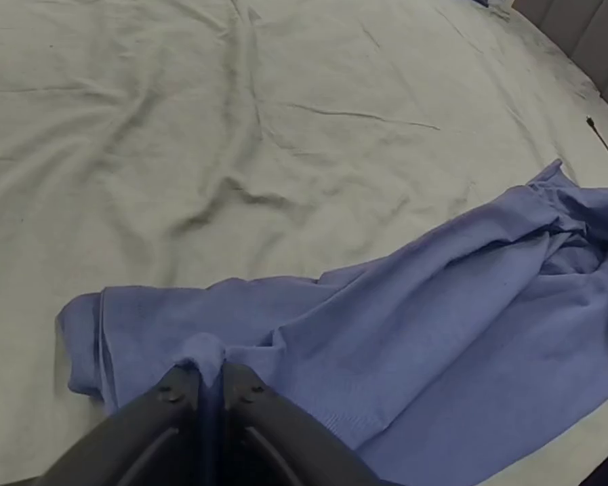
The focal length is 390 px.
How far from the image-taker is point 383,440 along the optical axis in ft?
0.63

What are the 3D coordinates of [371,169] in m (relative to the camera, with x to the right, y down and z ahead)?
(0.059, -0.061, 0.328)

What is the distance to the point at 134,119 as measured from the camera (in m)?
0.27

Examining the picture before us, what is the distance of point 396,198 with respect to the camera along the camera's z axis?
1.047ft

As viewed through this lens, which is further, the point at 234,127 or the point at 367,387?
the point at 234,127

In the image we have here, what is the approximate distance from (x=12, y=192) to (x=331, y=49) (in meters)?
0.39

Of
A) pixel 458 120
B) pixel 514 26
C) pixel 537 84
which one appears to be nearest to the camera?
pixel 458 120

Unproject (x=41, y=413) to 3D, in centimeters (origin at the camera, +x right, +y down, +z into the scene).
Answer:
(-12.3, 8.9, 14.8)

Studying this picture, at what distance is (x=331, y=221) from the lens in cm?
28.1

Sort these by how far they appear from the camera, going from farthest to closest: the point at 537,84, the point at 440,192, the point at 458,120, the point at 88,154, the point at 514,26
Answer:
the point at 514,26
the point at 537,84
the point at 458,120
the point at 440,192
the point at 88,154

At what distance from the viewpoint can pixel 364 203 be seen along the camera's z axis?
30.3 centimetres

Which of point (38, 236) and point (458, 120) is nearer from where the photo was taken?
point (38, 236)

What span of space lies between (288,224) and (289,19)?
33.6 cm

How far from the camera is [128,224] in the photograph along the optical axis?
0.22 m

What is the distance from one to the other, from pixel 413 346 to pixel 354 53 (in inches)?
14.86

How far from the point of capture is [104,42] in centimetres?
31.2

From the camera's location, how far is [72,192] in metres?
0.22

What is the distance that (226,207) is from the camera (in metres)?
0.26

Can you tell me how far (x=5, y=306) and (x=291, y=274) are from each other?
0.17 m

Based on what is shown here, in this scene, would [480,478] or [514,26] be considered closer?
[480,478]

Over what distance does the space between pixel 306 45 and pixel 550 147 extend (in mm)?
402

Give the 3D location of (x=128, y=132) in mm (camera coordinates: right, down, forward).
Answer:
(-131, -83, 260)

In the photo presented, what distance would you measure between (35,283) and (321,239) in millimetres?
186
